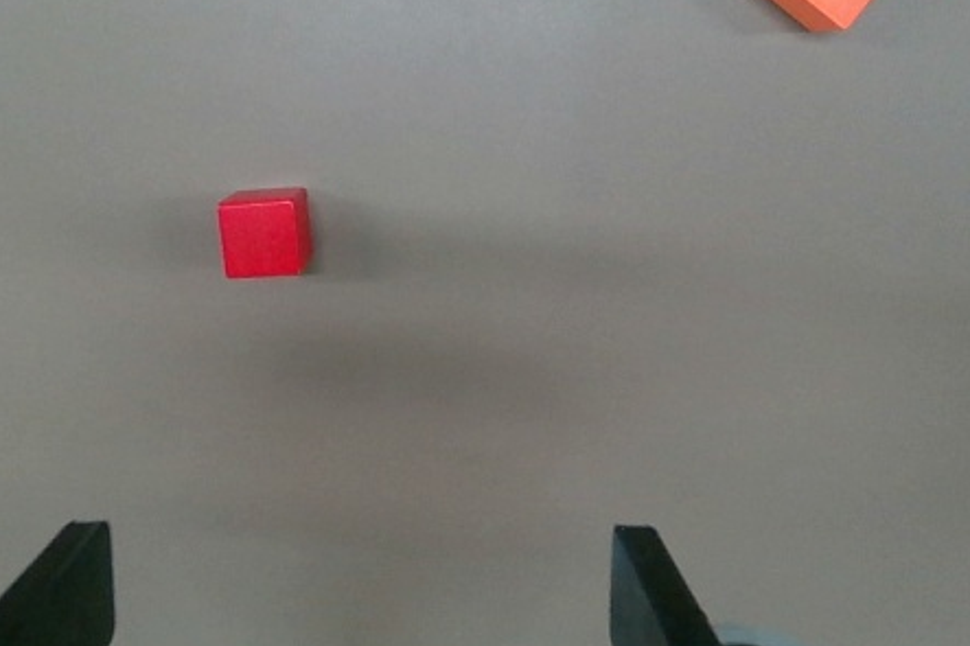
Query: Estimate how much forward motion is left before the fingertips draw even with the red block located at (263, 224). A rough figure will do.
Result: Around 37 cm to go.
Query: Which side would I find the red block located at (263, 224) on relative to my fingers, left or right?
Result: Left!
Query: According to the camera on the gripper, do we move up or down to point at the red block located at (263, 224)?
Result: Up, in the camera frame.
